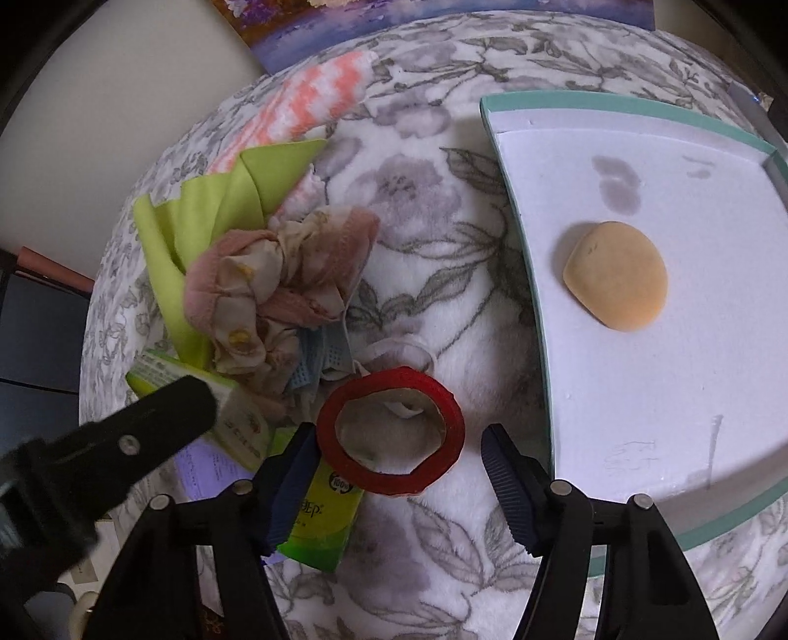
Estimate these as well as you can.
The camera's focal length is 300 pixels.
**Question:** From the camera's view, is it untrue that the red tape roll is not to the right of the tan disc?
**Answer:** No

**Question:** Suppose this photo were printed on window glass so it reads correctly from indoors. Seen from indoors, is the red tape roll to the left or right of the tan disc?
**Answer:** Left

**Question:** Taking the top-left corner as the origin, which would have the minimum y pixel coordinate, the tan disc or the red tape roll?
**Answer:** The tan disc

